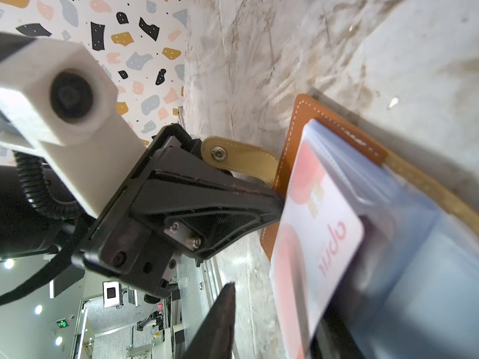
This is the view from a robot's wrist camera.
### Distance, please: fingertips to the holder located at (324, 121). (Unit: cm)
My estimate: 7.2 centimeters.

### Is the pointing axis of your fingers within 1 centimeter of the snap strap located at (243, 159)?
Nope.

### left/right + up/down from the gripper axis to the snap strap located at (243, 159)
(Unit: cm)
Go 1.7 centimeters to the left and 2.2 centimeters up.

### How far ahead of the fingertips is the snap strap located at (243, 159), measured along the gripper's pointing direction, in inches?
2.9 inches from the fingertips.

